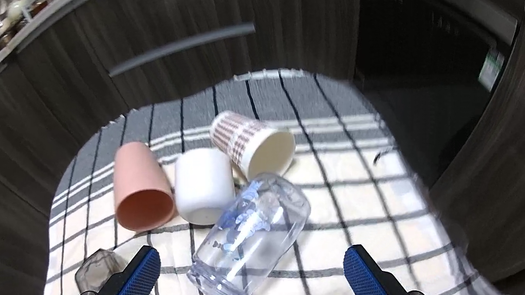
The real width of the white cup at <204, 176> is roughly 6.2cm.
Depth comparison of the pink cup at <144, 204> and the white cup at <204, 176>: the farther is the pink cup.
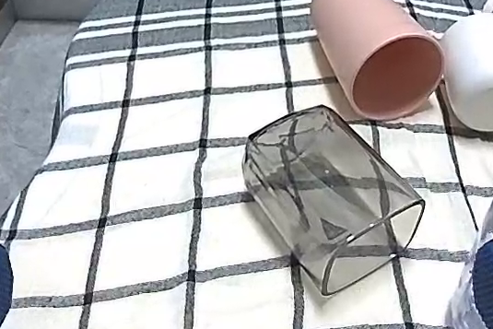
The real width of the grey square cup at <343, 214> is roughly 7.2cm.
Depth comparison of the pink cup at <369, 18> and the grey square cup at <343, 214>: the farther is the pink cup.
